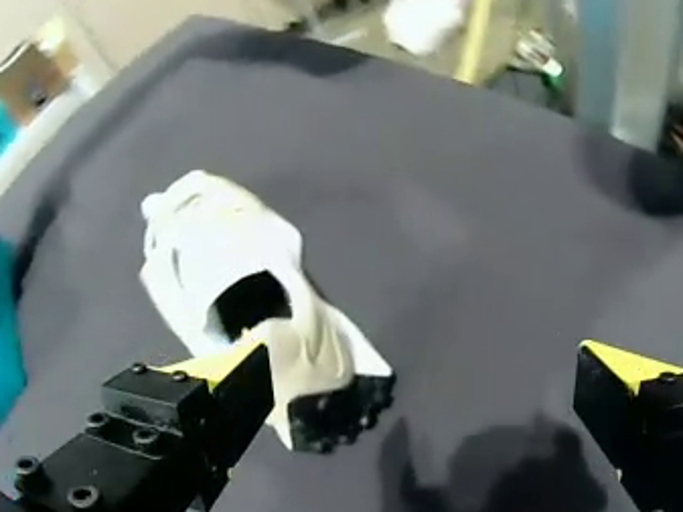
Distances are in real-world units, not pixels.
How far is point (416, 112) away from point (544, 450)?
34.4 cm

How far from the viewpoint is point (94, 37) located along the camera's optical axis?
1704 mm

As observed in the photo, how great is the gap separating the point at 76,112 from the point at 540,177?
103.7 cm

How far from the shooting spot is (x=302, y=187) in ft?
1.398

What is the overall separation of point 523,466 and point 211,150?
0.485m

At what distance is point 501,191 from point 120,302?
0.415 meters

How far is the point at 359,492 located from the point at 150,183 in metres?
0.465

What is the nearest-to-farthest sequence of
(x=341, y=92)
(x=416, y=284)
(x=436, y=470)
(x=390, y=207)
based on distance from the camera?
(x=436, y=470), (x=416, y=284), (x=390, y=207), (x=341, y=92)

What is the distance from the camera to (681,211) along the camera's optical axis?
0.850 feet

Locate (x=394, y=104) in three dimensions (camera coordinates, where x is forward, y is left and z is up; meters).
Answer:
(0.447, -0.055, 0.166)

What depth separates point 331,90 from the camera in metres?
0.502

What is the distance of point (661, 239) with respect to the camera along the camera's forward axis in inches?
10.16

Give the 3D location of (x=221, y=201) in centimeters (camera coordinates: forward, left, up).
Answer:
(32.8, 9.5, 4.0)

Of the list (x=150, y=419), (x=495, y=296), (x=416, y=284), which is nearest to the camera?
(x=150, y=419)

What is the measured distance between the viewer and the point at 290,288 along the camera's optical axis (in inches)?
9.90

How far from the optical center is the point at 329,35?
7.132 ft

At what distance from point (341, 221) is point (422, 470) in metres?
0.222

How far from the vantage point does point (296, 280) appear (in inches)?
10.20

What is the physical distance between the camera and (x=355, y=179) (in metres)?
0.406

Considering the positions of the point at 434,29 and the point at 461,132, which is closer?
the point at 461,132

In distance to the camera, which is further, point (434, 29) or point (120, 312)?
point (434, 29)

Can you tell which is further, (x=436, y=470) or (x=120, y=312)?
(x=120, y=312)

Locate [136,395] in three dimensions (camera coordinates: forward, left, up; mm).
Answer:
(78, 43, -30)
